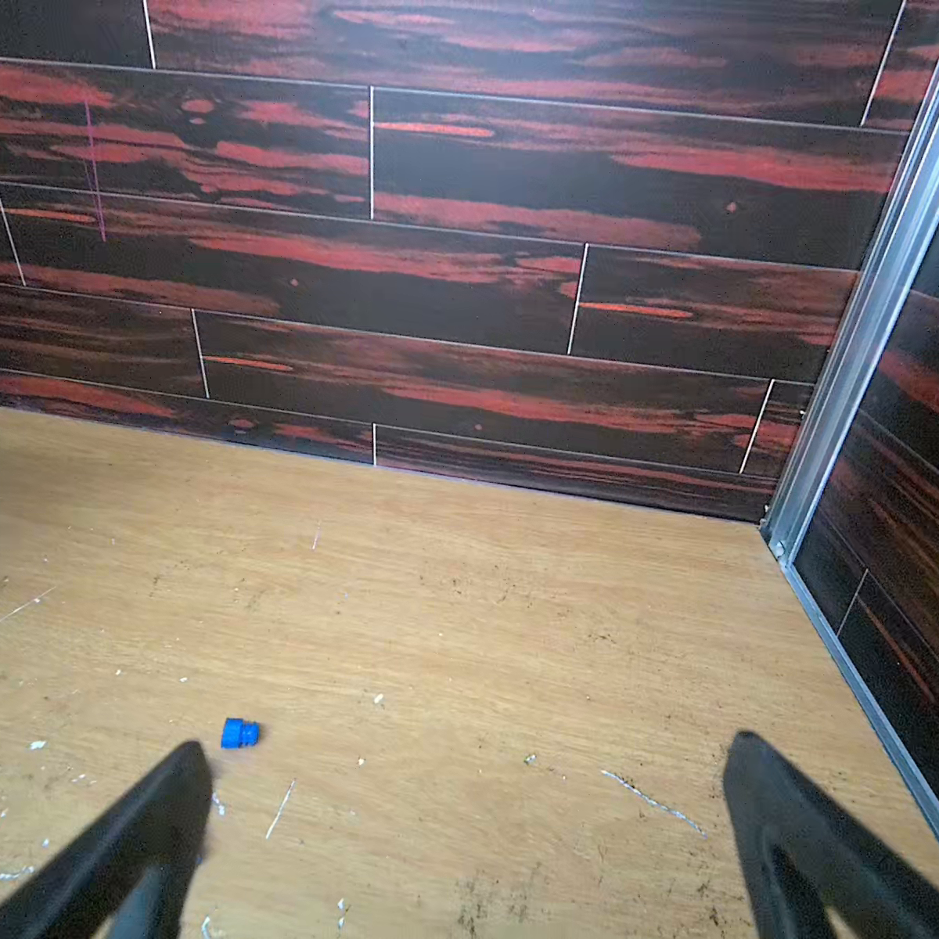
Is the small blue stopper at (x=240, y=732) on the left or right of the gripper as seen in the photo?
left

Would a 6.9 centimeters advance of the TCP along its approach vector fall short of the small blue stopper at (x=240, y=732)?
Yes.

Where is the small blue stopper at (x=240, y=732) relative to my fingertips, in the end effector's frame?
13.8 centimeters to the left, 19.9 centimeters down, 16.2 centimeters forward.

